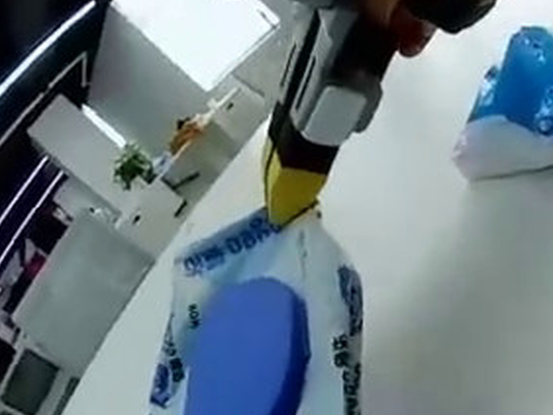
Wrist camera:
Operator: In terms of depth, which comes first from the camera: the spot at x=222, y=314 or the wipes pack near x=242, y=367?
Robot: wipes pack near x=242, y=367
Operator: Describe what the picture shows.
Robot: A gripper with yellow tips is at the edge of a white soft pack with a blue oval panel over a white surface, with another blue and white pack to the right and an office-like room behind.
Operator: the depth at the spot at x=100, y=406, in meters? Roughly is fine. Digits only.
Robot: 0.63
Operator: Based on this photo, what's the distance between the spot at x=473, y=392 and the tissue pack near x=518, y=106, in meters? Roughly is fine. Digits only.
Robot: 0.20
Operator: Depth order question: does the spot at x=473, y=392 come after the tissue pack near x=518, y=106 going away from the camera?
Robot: no
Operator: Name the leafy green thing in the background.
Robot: A plant
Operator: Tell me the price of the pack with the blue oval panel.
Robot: I can't tell its price from the photo.
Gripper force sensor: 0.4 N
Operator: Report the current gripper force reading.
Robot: The gripper force reading is 0.4 N.
